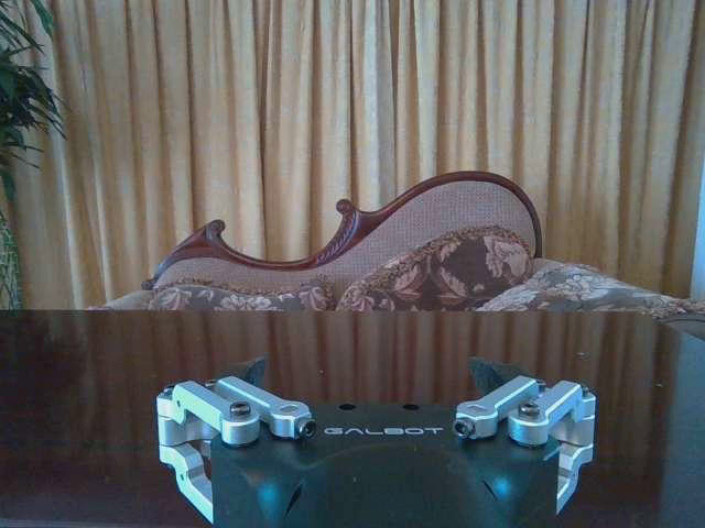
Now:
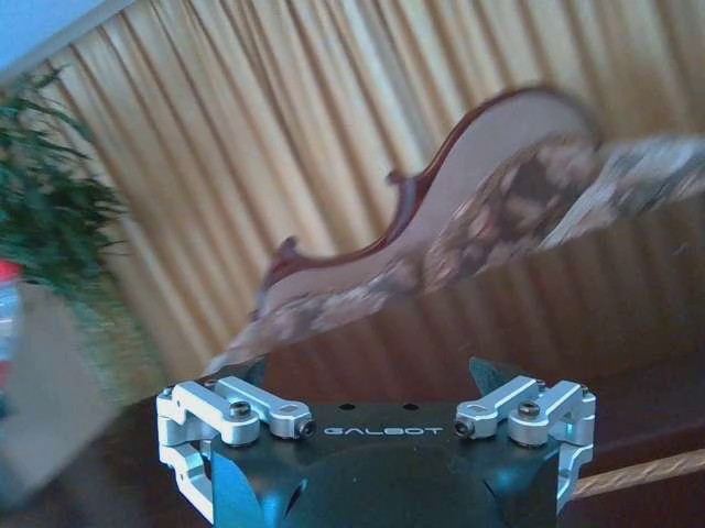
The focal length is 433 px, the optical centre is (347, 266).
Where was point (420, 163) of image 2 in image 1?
[374, 204]
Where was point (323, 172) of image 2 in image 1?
[281, 174]
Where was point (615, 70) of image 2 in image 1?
[572, 200]
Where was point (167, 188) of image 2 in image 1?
[116, 121]
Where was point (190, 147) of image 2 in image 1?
[158, 92]
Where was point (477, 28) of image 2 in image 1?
[473, 109]
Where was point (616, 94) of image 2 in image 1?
[566, 220]
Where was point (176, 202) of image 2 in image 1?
[119, 139]
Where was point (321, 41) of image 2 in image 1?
[330, 53]
